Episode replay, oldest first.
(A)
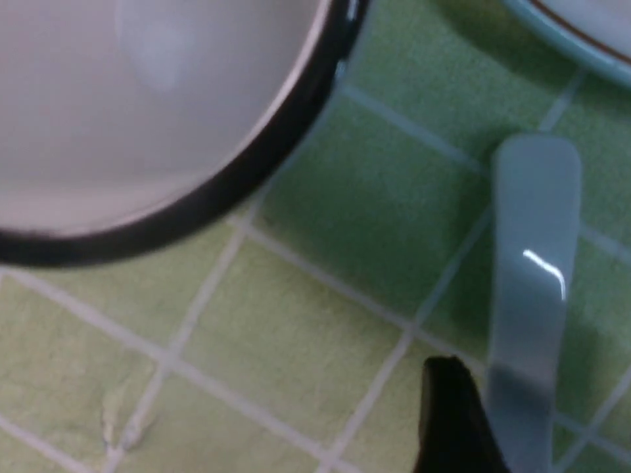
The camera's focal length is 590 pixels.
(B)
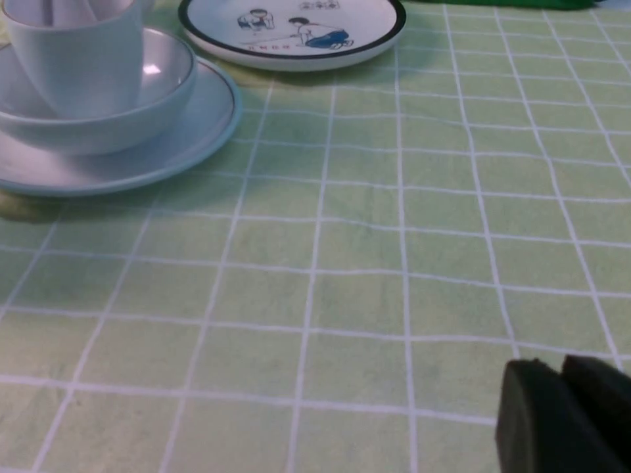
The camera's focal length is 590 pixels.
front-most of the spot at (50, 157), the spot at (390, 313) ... the spot at (390, 313)
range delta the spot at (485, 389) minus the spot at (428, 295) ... -4.1 centimeters
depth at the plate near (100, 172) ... 35.7 centimeters
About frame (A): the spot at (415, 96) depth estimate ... 13.7 centimeters
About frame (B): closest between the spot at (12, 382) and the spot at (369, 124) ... the spot at (12, 382)
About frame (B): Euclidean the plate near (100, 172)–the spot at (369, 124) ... 18.2 centimeters
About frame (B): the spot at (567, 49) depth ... 52.1 centimeters
